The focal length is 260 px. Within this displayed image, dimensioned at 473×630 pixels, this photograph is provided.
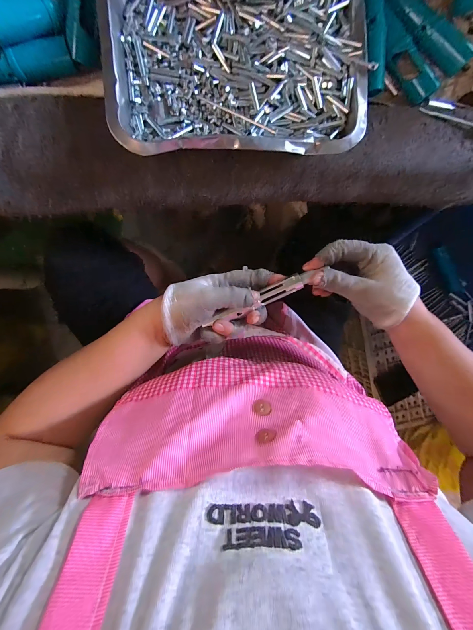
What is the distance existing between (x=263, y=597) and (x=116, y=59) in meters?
0.403

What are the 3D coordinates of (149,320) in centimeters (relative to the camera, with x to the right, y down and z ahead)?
(-9.5, 0.4, 27.4)

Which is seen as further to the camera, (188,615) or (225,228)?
(225,228)

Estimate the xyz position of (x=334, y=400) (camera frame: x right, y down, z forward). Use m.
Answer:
(0.089, 0.076, 0.249)

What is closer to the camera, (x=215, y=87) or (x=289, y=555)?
(x=289, y=555)

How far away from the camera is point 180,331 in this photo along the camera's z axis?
27.5 cm

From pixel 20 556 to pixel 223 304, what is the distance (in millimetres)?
217

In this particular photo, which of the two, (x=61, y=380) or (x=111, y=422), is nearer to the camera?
(x=111, y=422)

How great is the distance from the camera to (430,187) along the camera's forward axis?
324 millimetres

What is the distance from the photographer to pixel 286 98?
0.249 meters

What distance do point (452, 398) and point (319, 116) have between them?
32.9 centimetres

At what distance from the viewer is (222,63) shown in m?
0.239

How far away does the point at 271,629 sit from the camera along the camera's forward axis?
137 mm

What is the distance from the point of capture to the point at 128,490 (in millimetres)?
186

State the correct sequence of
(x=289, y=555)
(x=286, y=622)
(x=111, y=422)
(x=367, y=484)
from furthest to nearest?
(x=111, y=422) → (x=367, y=484) → (x=289, y=555) → (x=286, y=622)

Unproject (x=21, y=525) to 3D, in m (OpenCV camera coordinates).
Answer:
(-0.143, 0.137, 0.178)

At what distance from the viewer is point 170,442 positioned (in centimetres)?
20.8

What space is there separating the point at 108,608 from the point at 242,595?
0.070 meters

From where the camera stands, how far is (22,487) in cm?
20.4

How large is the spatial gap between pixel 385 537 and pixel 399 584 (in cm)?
1.9

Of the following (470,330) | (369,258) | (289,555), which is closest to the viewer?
(289,555)

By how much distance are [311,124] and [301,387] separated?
0.268m

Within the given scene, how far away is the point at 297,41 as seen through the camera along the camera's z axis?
0.238 m
